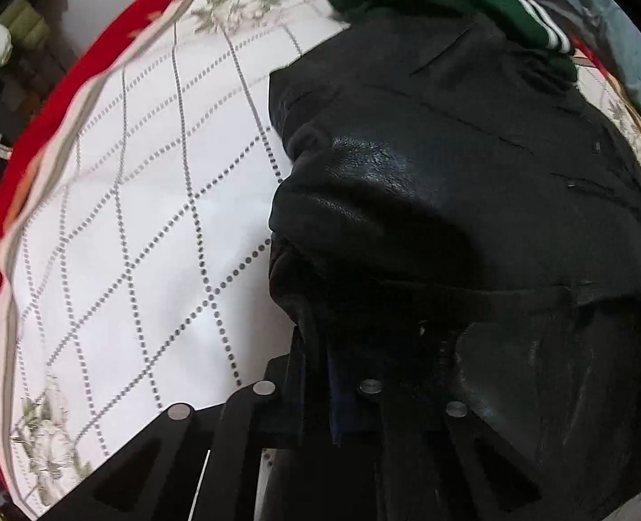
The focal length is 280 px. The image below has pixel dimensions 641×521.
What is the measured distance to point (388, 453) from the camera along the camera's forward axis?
0.162 ft

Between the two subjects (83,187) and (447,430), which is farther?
(83,187)

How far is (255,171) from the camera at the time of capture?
0.569 feet

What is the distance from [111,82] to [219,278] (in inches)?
11.38

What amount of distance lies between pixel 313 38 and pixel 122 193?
23.1 cm

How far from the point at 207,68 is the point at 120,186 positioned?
0.140m

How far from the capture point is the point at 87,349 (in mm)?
144

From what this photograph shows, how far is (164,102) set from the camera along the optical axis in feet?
0.641

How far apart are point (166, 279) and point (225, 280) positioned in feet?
0.137

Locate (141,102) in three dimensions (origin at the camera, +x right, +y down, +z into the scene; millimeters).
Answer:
(-173, -154, 196)

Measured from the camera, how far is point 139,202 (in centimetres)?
17.0

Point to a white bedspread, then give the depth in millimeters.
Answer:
(140, 206), 169 millimeters

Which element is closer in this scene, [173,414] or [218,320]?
[173,414]

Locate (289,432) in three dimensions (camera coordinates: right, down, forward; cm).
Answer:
(-0.8, 4.5, 6.3)

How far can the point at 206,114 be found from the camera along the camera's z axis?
0.620 ft

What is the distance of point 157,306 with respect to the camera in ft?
0.499

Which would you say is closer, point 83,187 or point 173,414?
point 173,414

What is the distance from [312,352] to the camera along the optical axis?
0.097m
